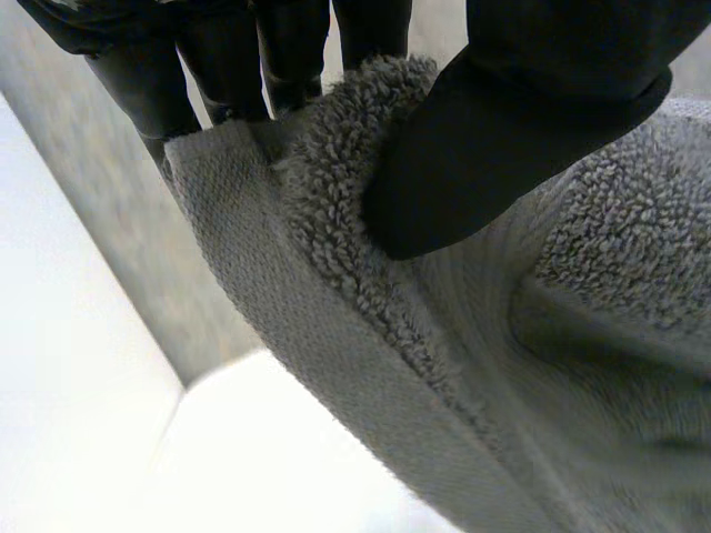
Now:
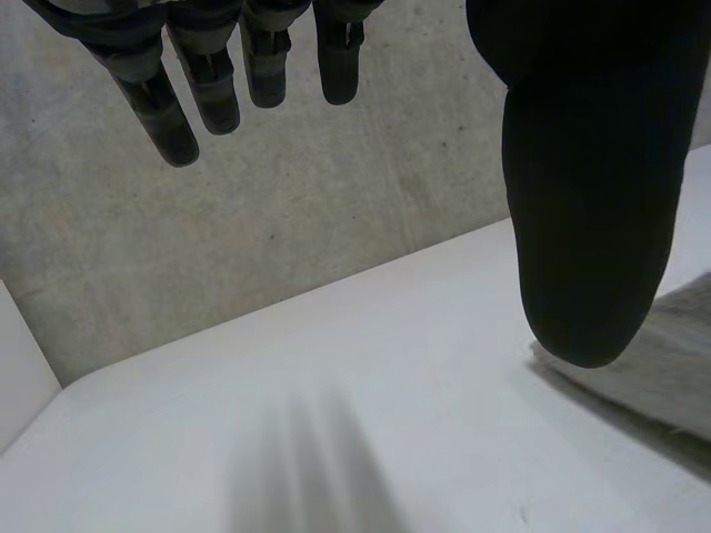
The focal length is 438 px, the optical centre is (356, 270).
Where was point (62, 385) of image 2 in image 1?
[185, 385]
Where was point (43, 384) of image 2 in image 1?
[173, 387]
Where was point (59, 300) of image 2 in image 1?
[175, 316]
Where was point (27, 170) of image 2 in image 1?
[141, 210]
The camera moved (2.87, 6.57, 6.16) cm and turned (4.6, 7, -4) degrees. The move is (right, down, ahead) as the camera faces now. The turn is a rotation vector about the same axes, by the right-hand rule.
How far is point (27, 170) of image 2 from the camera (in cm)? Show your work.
Match in image 1: (141, 210)
Lens distortion: small
With the camera's turn undone = (141, 210) rotated by (-4.6, -7, 4) degrees = (76, 225)
Disparity in y = 225 - 170 = 55 px
Pixels from centre = 225 - 270 = -45 px
Depth = (focal length × move down - pixels from centre × move ahead) / disparity = (438 × 6.57 - (-45) × 6.16) / 55 = (2877.66 - (-277.2)) / 55 = 3154.86 / 55 = 57.4 cm
